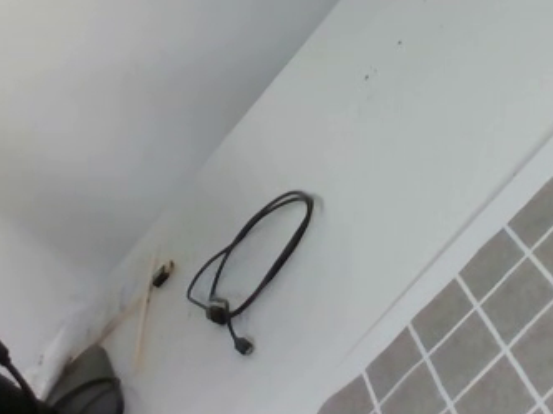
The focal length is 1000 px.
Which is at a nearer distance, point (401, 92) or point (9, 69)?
point (401, 92)

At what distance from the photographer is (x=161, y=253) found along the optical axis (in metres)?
1.077

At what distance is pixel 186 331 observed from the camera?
869 mm

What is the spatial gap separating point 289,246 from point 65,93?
0.708 metres

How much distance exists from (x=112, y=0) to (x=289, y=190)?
0.572 meters

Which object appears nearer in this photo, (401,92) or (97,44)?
(401,92)

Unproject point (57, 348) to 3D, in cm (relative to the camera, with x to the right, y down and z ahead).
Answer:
(-24.2, 15.7, 113.4)

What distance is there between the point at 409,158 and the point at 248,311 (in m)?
0.178

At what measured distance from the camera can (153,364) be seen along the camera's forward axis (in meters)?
0.885

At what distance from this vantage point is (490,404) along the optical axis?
46.5cm

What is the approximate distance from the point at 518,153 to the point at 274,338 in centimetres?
22.6

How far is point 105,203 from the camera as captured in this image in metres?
1.500

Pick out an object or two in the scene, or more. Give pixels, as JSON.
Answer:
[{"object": "black cable", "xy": [251, 263]}]

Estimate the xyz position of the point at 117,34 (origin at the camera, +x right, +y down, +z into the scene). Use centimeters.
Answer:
(-21.0, -22.9, 137.1)

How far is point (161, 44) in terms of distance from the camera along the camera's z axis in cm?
138.1

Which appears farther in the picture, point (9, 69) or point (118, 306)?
point (9, 69)

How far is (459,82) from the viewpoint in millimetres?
740

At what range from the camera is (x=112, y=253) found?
1.544 m
